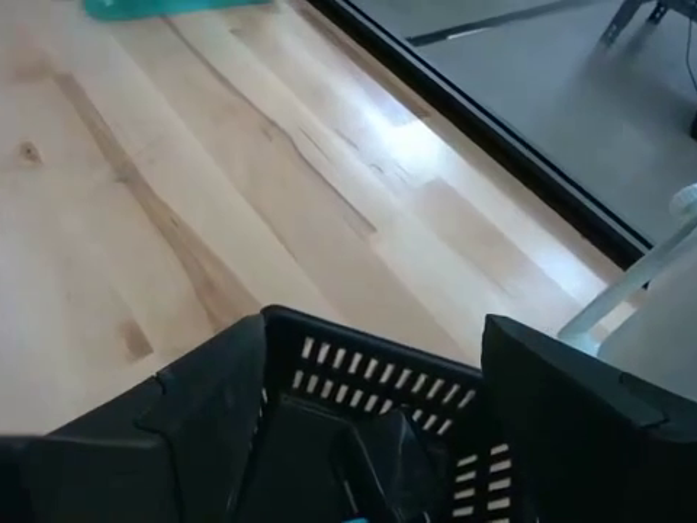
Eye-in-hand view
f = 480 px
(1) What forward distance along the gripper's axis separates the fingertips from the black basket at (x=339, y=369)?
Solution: About 7.1 centimetres.
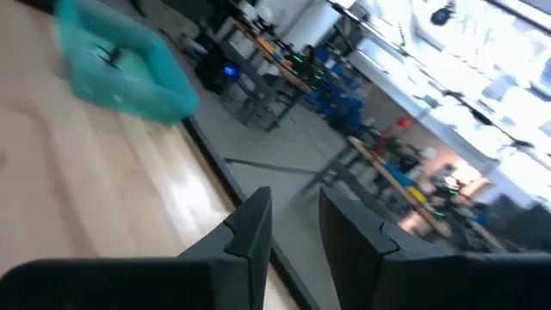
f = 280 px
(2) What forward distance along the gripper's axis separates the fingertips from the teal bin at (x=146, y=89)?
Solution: About 33.2 centimetres.
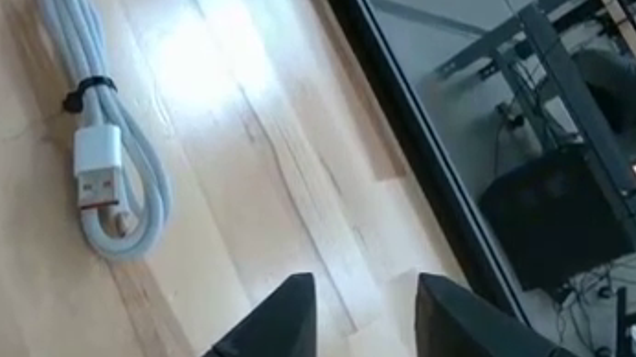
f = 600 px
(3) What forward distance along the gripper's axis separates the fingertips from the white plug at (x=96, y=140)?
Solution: About 9.0 centimetres.
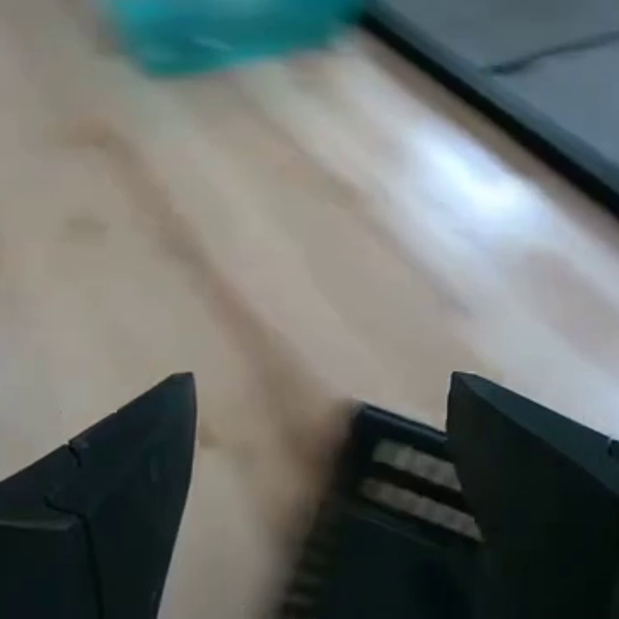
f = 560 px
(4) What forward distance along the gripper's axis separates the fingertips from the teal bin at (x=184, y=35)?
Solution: About 33.9 centimetres.
